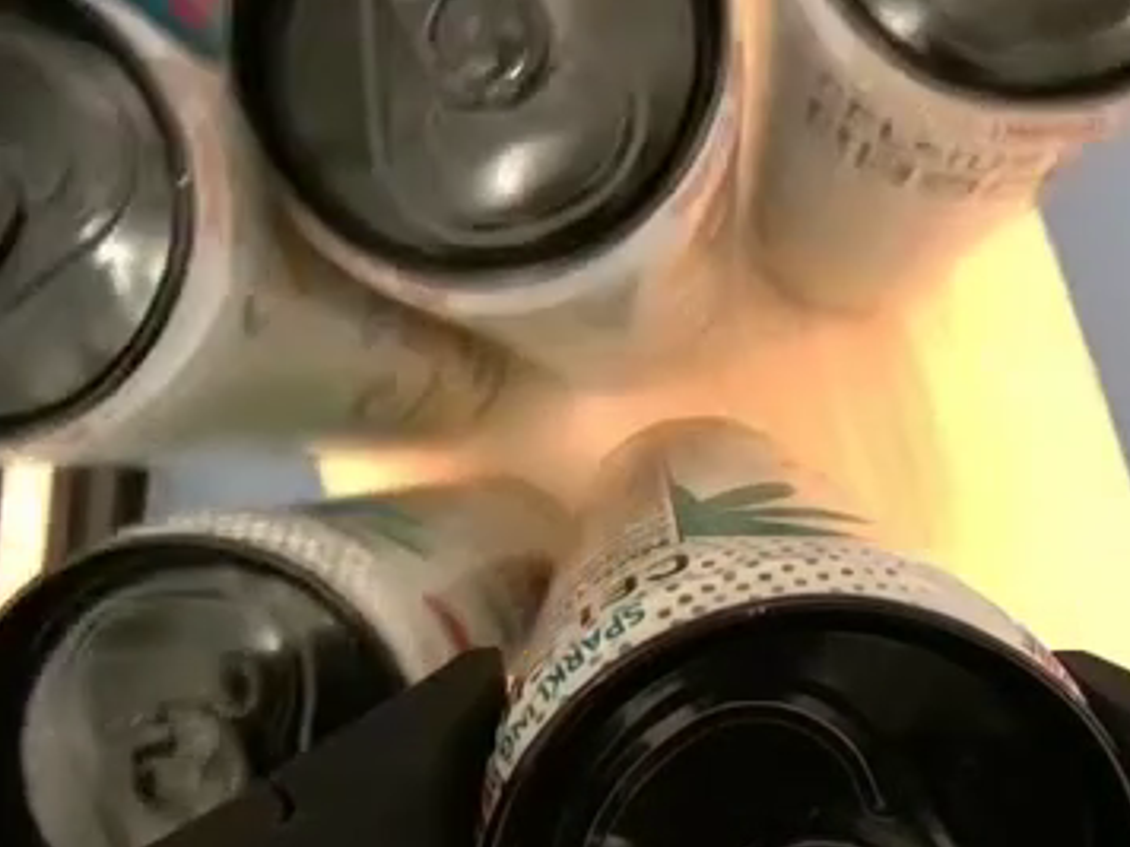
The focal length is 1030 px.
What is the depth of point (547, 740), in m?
0.078
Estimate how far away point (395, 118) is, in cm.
11.8
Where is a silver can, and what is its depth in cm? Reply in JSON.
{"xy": [490, 80], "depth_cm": 11.6}
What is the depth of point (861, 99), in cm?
12.6
